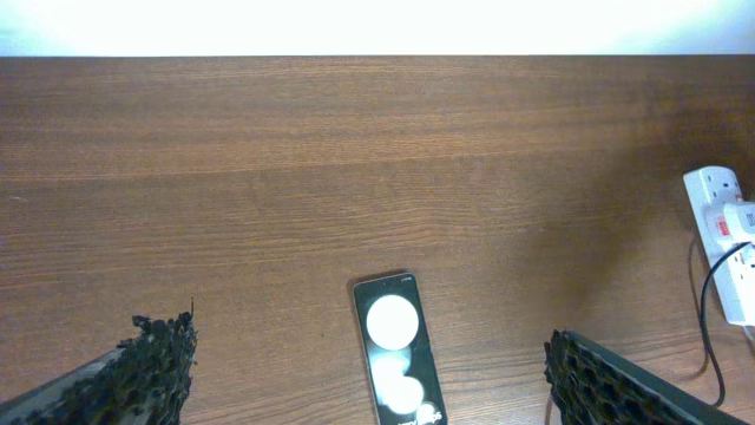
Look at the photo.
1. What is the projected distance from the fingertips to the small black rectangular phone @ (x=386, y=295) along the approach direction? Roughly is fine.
Approx. 269 millimeters.
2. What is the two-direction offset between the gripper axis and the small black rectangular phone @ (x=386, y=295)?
9 millimeters to the right, 195 millimeters down.
